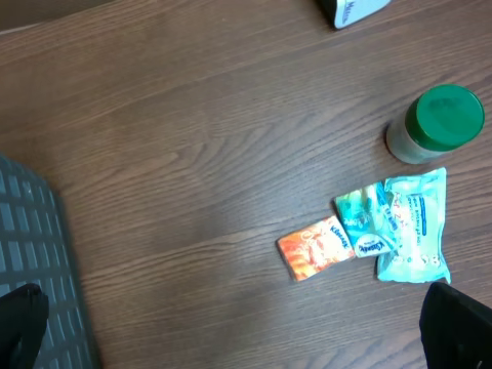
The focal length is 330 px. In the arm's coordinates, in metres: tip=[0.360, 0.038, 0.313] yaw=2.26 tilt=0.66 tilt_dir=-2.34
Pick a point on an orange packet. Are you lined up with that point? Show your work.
Orange packet: pixel (317, 246)
Going straight down, the gripper lands at: (244, 263)
Error right in the picture ≈ 0.082 m
Error up in the picture ≈ 0.021 m
Picture right, in the arm's axes = (cos(yaw), sin(yaw)) = (cos(2.26), sin(2.26)) = (-0.636, 0.772)
Picture up, in the arm's axes = (-sin(yaw), cos(yaw)) = (-0.772, -0.636)
Move = error right × picture right + error up × picture up = 0.082 × (-0.636, 0.772) + 0.021 × (-0.772, -0.636) = (-0.068, 0.050) m
New position = tip + move = (0.360, 0.038) + (-0.068, 0.050) = (0.292, 0.088) m
Length of the move = √((-0.068)² + 0.050²) = 0.084 m
Lined up (within 0.02 m)? 0.084 ≥ 0.02, so no
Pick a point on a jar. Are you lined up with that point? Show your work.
Jar: pixel (440, 123)
Going straight down, the gripper lands at: (244, 263)
Error right in the picture ≈ 0.198 m
Error up in the picture ≈ 0.143 m
Picture right, in the arm's axes = (cos(yaw), sin(yaw)) = (cos(2.26), sin(2.26)) = (-0.636, 0.772)
Picture up, in the arm's axes = (-sin(yaw), cos(yaw)) = (-0.772, -0.636)
Move = error right × picture right + error up × picture up = 0.198 × (-0.636, 0.772) + 0.143 × (-0.772, -0.636) = (-0.236, 0.062) m
New position = tip + move = (0.360, 0.038) + (-0.236, 0.062) = (0.124, 0.100) m
Length of the move = √((-0.236)² + 0.062²) = 0.244 m
Lined up (within 0.02 m)? 0.244 ≥ 0.02, so no
